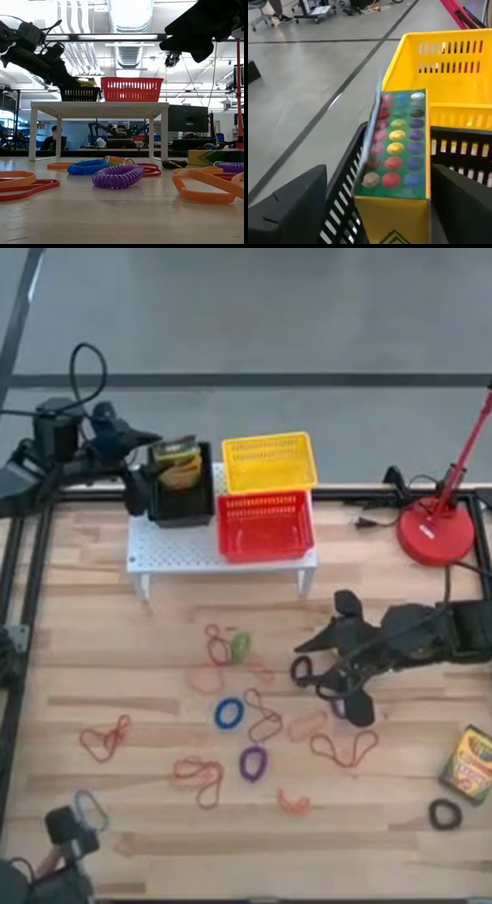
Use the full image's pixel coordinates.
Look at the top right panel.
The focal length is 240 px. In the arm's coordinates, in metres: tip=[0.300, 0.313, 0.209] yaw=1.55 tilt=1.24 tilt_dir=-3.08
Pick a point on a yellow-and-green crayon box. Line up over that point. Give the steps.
Yellow-and-green crayon box: pixel (397, 144)
Spot straight below the gripper: (380, 172)
Offset right in the picture ≈ 0.010 m
Offset up in the picture ≈ 0.010 m
Picture right, in the arm's axes = (cos(yaw), sin(yaw)) = (cos(1.55), sin(1.55)) = (0.021, 1.000)
Picture up, in the arm's axes = (-sin(yaw), cos(yaw)) = (-1.000, 0.021)
Move = offset right × picture right + offset up × picture up = 0.010 × (0.021, 1.000) + 0.010 × (-1.000, 0.021) = (-0.010, 0.010) m
Target = tip + move = (0.300, 0.313) + (-0.010, 0.010) = (0.290, 0.323) m
Distance to move = √((-0.010)² + 0.010²) = 0.014 m
Lined up before the move (within 0.02 m)? 0.014 < 0.02, so yes
